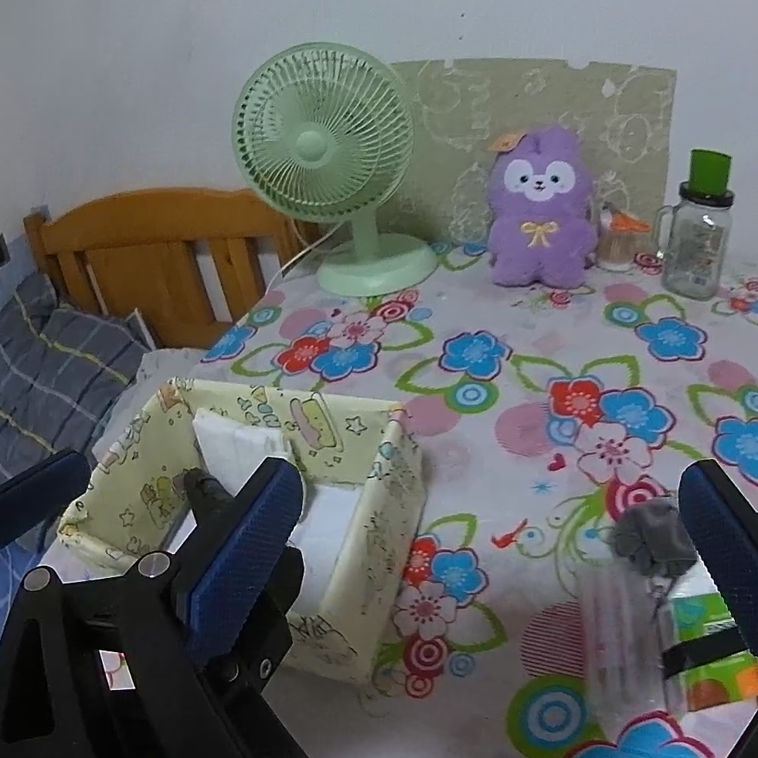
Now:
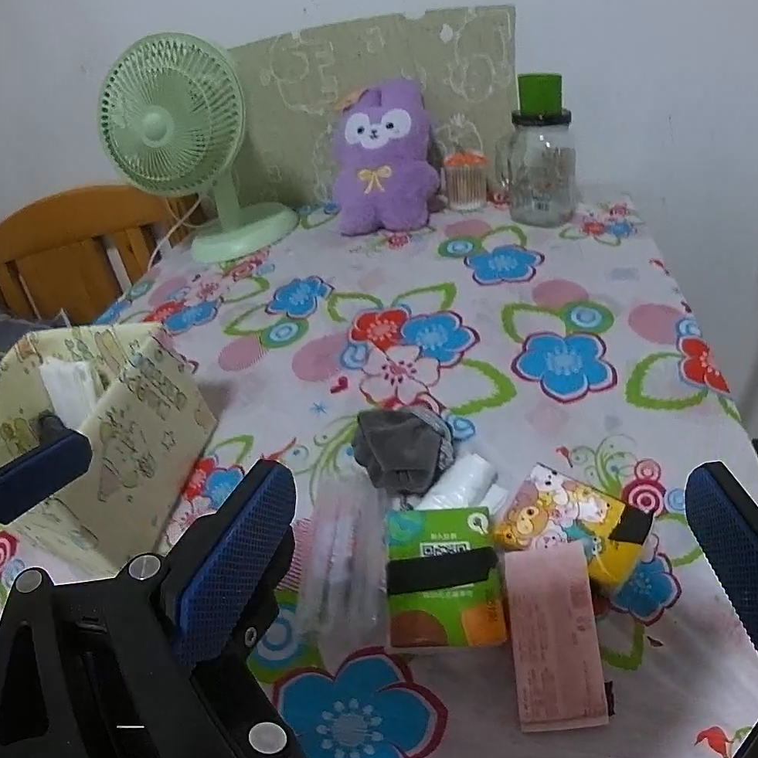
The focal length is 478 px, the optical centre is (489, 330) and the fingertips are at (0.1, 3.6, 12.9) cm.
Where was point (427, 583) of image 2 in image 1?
[712, 656]
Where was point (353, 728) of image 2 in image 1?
out of view
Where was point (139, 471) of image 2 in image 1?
[386, 570]
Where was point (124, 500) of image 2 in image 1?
[376, 604]
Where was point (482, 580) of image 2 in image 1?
[747, 647]
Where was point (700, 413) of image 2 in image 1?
out of view
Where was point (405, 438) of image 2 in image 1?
[672, 530]
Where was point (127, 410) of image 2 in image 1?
[384, 510]
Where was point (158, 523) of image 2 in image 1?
[389, 614]
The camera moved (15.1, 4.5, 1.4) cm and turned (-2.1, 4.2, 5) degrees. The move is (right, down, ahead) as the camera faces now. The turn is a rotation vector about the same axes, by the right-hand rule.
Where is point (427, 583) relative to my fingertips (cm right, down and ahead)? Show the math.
Match in image 1: (712, 656)
Lens distortion: too large to triangulate
Estimated depth ≈ 19.7 cm
Right of the camera ≈ -2.8 cm
Down from the camera ≈ 11.7 cm
From the fingertips = (right, down, depth) - fingertips = (-2.8, 11.7, 19.7) - (0.1, 3.6, 12.9) = (-2.9, 8.1, 6.8) cm
If I closed now, would that point be between the fingertips? no
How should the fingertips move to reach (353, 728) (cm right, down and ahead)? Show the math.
Match in image 1: out of view, so can't triangulate
Estimated depth ≈ 15.6 cm
Right of the camera ≈ -6.3 cm
Down from the camera ≈ 18.4 cm
From the fingertips = (right, down, depth) - fingertips = (-6.3, 18.4, 15.6) - (0.1, 3.6, 12.9) = (-6.4, 14.8, 2.7) cm
If I closed now, would that point be between the fingertips? no
